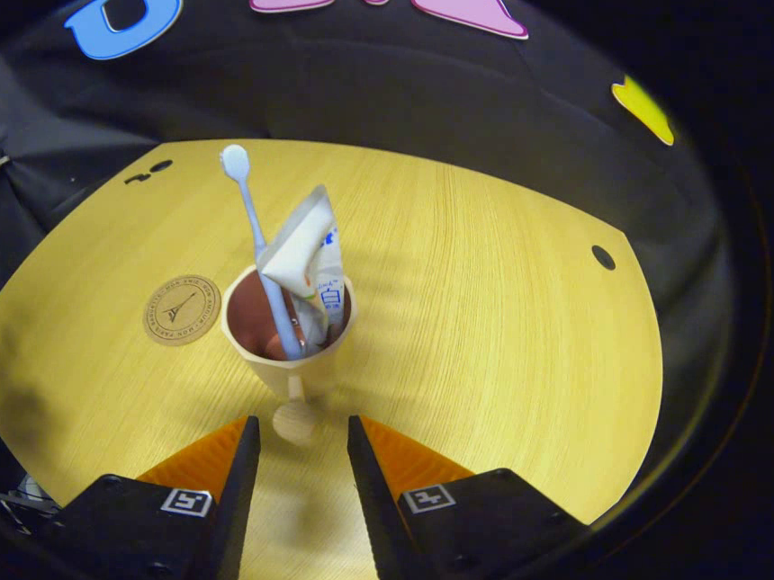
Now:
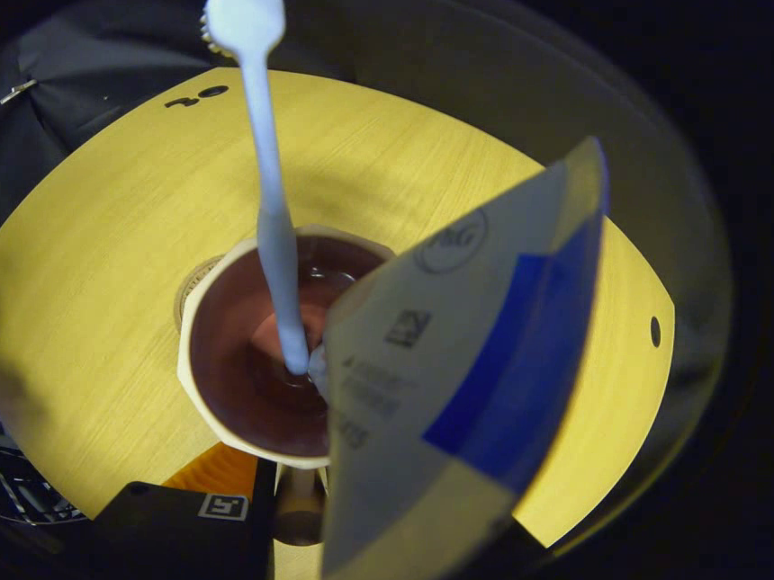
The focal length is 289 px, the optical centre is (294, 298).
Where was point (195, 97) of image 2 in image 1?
[147, 173]
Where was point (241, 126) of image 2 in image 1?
[186, 193]
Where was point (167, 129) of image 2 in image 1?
[129, 202]
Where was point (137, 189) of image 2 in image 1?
[111, 247]
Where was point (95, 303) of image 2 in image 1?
[86, 328]
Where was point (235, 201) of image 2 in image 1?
[182, 243]
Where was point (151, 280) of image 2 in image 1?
[126, 304]
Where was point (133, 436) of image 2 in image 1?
[115, 421]
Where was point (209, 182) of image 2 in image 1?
[163, 234]
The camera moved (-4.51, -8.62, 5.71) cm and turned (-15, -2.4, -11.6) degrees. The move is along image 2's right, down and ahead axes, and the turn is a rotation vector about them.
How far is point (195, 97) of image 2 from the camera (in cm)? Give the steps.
In image 1: (147, 173)
Lens distortion: too large to triangulate
Depth by eye ≈ 35.8 cm
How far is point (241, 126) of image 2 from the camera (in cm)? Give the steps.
In image 1: (186, 193)
Lens distortion: too large to triangulate
Depth by eye ≈ 30.3 cm
